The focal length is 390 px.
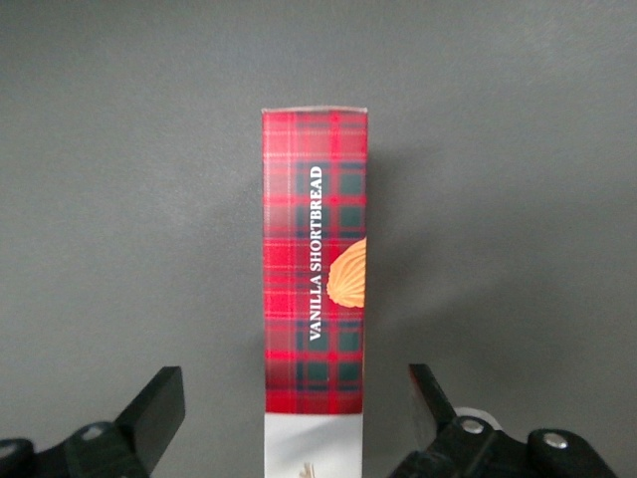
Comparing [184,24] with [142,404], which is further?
[184,24]

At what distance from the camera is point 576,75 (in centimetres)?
23.9

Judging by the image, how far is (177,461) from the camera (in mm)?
269

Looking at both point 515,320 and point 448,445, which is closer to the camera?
point 448,445

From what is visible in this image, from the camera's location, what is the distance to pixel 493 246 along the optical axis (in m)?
0.250

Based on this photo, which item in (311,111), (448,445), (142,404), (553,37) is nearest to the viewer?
(448,445)

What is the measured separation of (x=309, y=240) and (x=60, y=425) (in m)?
0.250

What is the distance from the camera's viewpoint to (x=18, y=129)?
0.250m

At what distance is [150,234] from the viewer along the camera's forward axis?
25.4cm

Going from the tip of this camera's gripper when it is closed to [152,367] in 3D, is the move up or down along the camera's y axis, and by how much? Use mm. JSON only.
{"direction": "down", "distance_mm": 32}

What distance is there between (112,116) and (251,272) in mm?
135

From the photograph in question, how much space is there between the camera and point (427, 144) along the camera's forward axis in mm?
245

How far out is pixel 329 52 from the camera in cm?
24.1

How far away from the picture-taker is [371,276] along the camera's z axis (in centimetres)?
25.4

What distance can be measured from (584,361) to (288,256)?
22.9 cm

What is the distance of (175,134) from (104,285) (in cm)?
11.1

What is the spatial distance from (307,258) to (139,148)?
16.5cm

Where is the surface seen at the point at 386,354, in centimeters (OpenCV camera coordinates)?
(4.4, 7.3, 25.8)

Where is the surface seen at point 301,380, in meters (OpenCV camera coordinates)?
(-0.008, 0.055, 0.154)

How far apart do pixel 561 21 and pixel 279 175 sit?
0.714 ft

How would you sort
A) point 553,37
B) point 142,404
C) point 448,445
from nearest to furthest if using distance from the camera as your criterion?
point 448,445 → point 142,404 → point 553,37

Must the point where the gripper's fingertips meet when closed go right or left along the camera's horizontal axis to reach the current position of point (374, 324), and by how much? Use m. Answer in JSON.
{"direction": "right", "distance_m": 0.048}

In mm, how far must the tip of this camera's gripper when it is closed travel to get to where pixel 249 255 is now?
107

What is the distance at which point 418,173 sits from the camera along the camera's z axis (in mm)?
247

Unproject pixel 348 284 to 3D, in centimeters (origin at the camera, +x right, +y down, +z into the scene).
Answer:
(1.1, 1.5, 15.0)

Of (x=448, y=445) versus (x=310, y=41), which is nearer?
(x=448, y=445)

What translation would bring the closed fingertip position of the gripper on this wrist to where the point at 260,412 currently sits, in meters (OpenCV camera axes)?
(-0.030, 0.063, 0.100)
